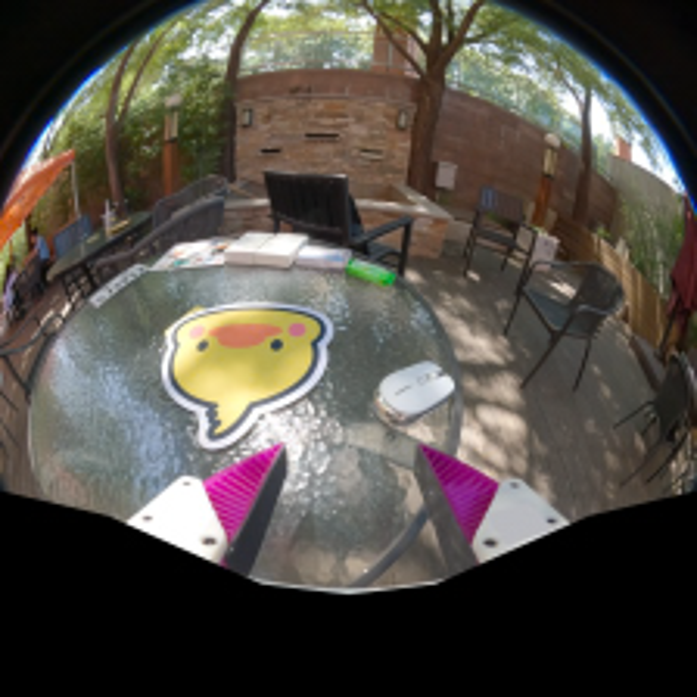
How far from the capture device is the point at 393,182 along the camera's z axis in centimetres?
351.1

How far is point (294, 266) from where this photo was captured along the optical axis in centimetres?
51.7

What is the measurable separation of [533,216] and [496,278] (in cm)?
188.8

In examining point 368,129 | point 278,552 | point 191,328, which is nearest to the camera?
point 278,552

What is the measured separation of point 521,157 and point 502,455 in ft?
16.569

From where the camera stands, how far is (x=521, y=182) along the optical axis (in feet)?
11.433

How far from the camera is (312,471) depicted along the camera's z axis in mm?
229

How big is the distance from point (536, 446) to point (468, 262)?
1.665 m

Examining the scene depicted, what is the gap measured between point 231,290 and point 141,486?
35.2cm

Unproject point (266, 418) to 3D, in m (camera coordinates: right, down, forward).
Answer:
(-0.085, 0.073, 0.265)

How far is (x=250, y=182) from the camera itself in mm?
3356

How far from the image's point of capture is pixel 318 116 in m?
2.755

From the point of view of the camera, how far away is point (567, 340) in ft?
5.572

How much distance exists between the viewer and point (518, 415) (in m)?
1.165

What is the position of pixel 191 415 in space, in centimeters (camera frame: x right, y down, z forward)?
(-17.0, 7.3, 25.2)

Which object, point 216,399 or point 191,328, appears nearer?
point 216,399

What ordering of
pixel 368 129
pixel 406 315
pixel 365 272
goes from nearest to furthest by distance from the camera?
pixel 406 315
pixel 365 272
pixel 368 129

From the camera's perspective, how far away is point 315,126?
9.379 feet

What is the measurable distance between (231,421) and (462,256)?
2.890m

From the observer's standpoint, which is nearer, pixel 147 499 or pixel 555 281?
pixel 147 499

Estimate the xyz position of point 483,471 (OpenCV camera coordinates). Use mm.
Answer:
(567, 520, 955)

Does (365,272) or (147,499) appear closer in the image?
(147,499)

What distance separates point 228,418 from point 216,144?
4.007 meters
